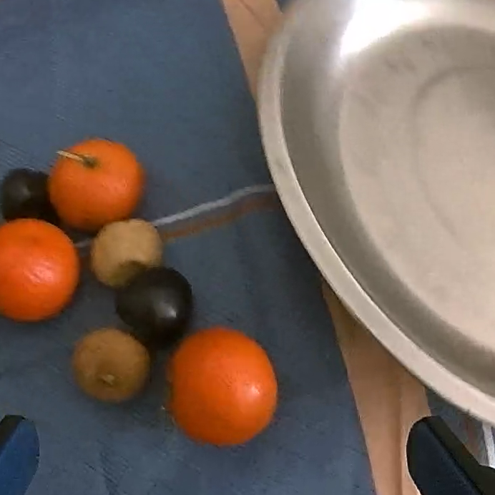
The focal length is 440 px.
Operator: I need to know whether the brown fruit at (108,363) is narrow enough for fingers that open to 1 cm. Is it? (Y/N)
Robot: N
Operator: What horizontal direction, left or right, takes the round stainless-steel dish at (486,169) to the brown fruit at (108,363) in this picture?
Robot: left
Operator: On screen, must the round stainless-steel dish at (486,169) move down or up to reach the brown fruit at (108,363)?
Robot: down
